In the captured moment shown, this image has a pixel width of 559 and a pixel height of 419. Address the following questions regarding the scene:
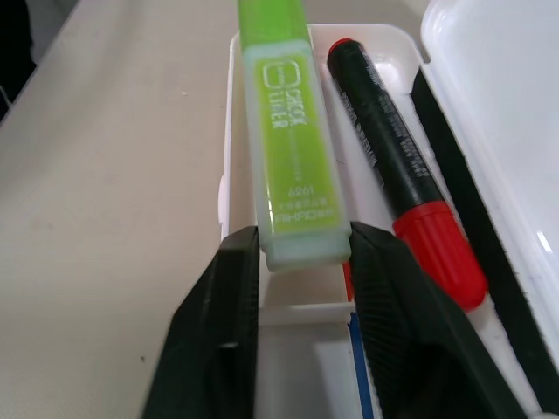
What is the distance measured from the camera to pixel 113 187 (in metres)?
0.134

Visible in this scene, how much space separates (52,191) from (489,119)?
0.172 metres

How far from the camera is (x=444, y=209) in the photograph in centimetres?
11.8

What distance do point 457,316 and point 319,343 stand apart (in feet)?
0.171

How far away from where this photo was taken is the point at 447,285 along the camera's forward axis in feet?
0.348

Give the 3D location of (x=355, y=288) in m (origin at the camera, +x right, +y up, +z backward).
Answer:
(0.020, -0.020, -0.088)

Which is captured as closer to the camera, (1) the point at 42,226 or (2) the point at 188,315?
(2) the point at 188,315

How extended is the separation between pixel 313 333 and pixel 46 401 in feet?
0.253

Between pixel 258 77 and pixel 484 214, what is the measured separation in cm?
9.1

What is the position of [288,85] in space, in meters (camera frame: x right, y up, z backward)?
(0.004, 0.038, -0.106)

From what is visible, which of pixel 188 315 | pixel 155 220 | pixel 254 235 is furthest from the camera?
pixel 155 220

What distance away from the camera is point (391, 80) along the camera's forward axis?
0.569 ft

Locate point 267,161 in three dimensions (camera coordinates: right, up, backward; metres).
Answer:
(-0.002, 0.014, -0.098)

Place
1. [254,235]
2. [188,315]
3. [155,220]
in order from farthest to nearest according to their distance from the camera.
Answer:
1. [155,220]
2. [254,235]
3. [188,315]

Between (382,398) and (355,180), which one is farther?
(355,180)

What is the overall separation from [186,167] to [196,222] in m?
0.026

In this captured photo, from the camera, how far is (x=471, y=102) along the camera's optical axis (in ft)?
0.464

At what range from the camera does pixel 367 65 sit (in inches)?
6.04

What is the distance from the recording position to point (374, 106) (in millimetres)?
142

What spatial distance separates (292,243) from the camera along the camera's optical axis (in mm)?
91

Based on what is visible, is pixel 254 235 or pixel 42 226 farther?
pixel 42 226

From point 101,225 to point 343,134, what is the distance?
0.352 feet

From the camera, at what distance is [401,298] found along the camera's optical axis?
0.207ft
